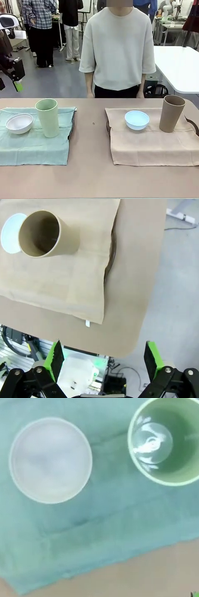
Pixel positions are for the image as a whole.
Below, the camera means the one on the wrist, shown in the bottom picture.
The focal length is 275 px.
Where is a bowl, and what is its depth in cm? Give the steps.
Pixel: (50, 460)
Edges: (50, 417), (50, 503)
Span in pixels = 503 - 417 = 86 px
Actual span ≈ 12.4 cm
Distance = focal length * actual span / span in pixels = 275 * 12.4 / 86 = 39.7 cm
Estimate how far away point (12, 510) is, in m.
0.39
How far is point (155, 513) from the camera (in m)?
0.42
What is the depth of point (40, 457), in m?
0.38
